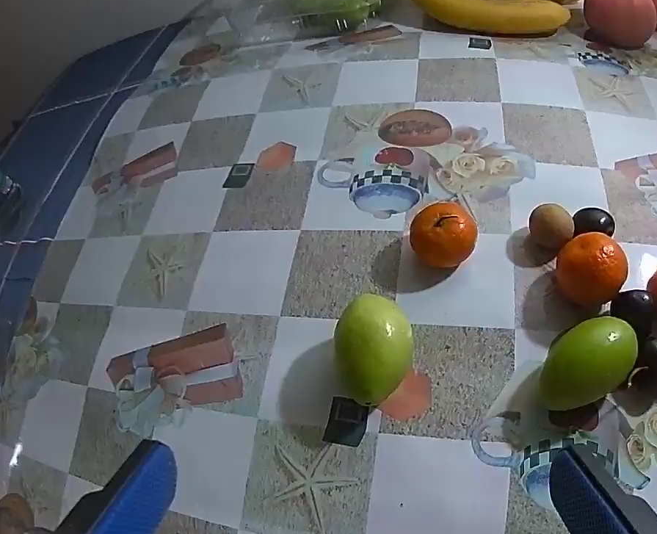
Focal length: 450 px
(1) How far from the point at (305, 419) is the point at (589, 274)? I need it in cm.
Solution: Estimated: 16.4 cm.
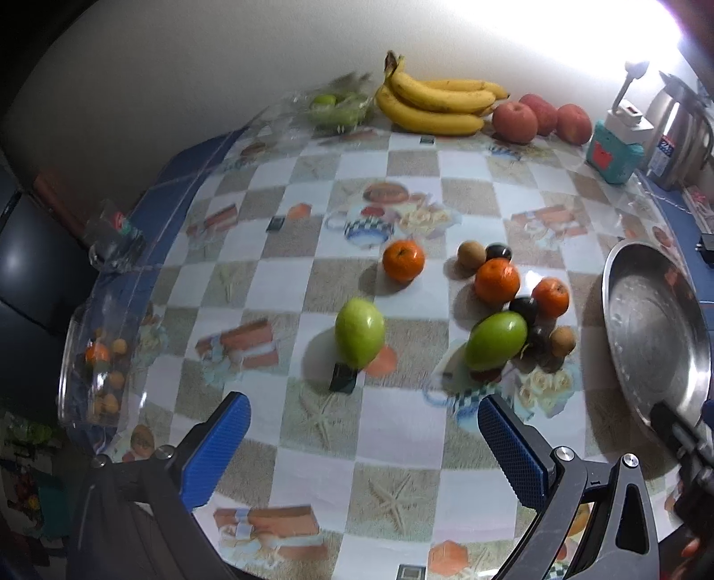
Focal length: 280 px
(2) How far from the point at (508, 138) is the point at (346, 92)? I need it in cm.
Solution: Estimated: 28.6 cm.
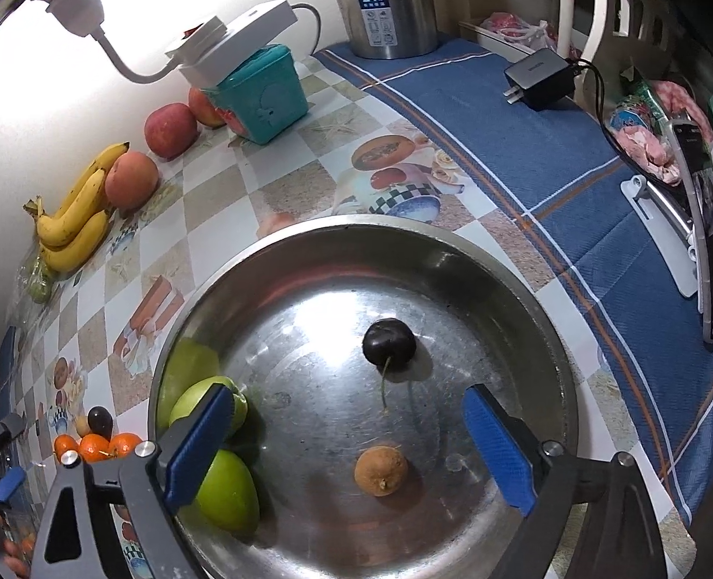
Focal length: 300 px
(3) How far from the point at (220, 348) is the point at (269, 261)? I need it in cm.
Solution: Estimated: 6.5 cm.
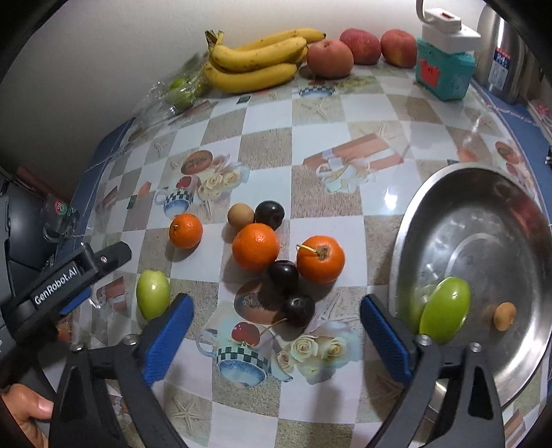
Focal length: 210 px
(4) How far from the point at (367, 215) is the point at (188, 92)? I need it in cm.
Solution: Estimated: 36.9 cm.
